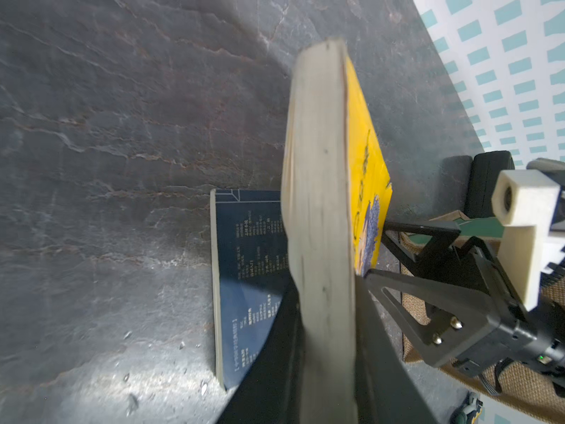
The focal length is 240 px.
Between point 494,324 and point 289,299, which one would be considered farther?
point 494,324

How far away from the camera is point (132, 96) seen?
0.471 feet

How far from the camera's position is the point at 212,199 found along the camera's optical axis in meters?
0.169

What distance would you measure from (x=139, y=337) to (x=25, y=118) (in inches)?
4.82

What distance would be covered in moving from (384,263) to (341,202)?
0.896 ft

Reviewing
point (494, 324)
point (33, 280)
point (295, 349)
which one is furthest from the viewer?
point (494, 324)

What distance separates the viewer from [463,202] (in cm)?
56.8

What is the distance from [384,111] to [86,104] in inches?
13.07

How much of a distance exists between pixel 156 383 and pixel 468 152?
0.706 meters

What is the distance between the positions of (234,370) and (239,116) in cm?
18.0

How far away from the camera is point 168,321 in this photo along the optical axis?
0.152 meters

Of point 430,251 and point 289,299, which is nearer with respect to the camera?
point 289,299

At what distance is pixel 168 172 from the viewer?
0.513 feet

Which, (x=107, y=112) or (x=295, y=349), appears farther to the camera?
(x=107, y=112)

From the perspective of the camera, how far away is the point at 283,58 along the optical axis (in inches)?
8.33

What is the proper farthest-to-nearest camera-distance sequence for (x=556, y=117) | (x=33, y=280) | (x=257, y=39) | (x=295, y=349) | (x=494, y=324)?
(x=556, y=117), (x=257, y=39), (x=494, y=324), (x=33, y=280), (x=295, y=349)

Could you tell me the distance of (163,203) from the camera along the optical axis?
153mm

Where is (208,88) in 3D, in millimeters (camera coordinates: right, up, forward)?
(-57, 88, 178)

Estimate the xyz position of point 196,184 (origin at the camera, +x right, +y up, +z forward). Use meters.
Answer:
(-0.062, 0.019, 0.168)

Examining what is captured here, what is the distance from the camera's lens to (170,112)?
159 mm

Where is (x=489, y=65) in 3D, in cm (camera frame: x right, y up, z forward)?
(39.1, 25.9, 44.8)

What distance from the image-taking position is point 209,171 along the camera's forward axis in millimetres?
176

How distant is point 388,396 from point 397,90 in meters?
0.398
